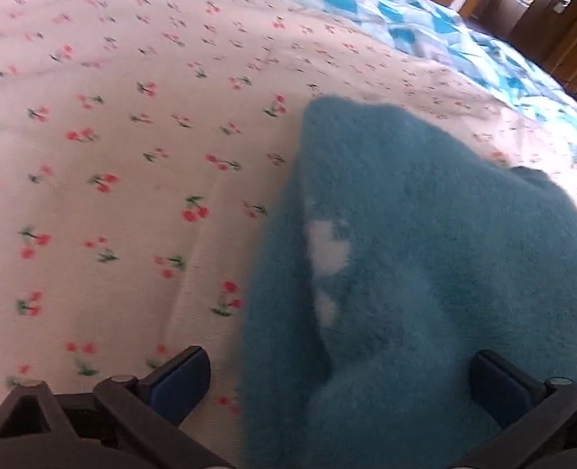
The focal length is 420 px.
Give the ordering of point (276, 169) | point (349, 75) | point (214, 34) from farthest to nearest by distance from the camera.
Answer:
point (349, 75) > point (214, 34) > point (276, 169)

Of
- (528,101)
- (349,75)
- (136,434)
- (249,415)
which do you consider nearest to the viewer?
(136,434)

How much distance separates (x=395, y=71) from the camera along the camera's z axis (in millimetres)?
440

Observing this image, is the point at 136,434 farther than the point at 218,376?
No

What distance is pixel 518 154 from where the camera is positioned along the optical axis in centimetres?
39.0

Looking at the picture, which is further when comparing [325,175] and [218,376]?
[325,175]

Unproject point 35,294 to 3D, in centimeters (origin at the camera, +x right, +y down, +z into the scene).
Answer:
(-9.4, 2.0, 13.3)

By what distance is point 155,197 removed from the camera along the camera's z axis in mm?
181

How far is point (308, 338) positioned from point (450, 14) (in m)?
1.05

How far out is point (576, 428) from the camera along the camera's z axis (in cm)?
7.1

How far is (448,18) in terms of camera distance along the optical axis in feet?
2.94

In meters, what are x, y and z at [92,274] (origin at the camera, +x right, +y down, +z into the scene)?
(-0.075, 0.014, 0.146)

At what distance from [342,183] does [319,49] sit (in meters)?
0.27

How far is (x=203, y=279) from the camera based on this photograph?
0.539 feet

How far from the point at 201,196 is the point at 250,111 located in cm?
8.3

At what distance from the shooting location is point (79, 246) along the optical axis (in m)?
0.15

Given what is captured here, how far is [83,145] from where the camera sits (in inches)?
7.28

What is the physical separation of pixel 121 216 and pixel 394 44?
18.23 inches

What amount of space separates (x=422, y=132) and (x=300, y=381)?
134mm

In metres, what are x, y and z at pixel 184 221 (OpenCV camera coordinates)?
(-0.045, -0.006, 0.179)

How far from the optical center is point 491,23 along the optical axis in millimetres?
4015

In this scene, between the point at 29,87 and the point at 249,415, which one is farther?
the point at 29,87

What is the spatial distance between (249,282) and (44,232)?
88 millimetres
